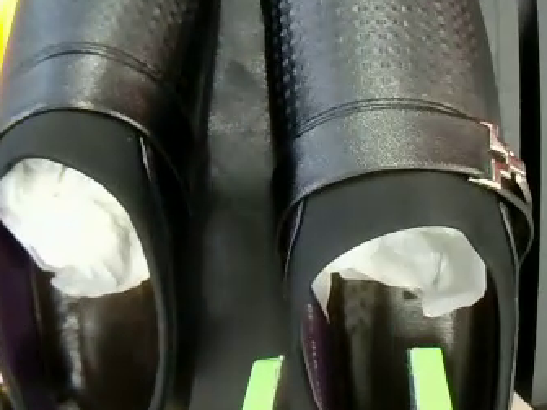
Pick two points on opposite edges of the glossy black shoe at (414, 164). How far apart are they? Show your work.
Actual span ≈ 7.2 cm
Opposite edges: (276, 179), (509, 154)
Span in the image = √((509 - 276)² + (179 - 154)²) = 234 px
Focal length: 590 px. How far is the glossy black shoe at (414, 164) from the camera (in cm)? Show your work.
Depth = focal length · actual span / span in the image = 590 · 7.2 / 234 = 18.2 cm
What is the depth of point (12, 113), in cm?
15.8
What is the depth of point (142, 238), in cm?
16.1
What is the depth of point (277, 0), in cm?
20.1
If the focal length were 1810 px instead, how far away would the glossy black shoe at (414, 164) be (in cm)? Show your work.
Depth = focal length · actual span / span in the image = 1810 · 7.2 / 234 = 55.7 cm
